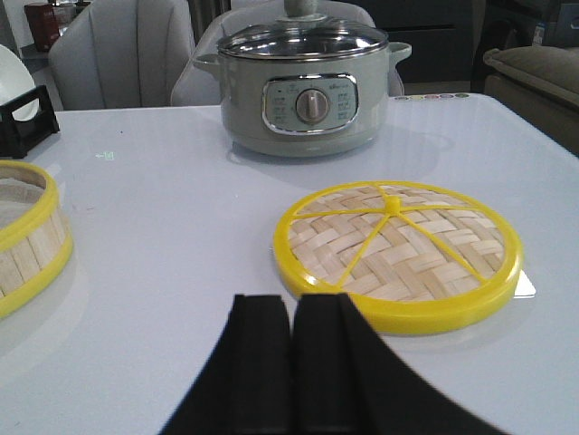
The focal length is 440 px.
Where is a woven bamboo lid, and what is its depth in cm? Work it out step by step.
Position in the image: (398, 254)
Edge pixels: (276, 257), (522, 257)
Apparent span = 522 - 276 = 246 px
Actual span: about 20.5 cm
Depth = focal length * actual span / apparent span = 440 * 20.5 / 246 = 36.7 cm
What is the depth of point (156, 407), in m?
0.287
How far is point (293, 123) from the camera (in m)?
0.555
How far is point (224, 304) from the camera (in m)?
0.369
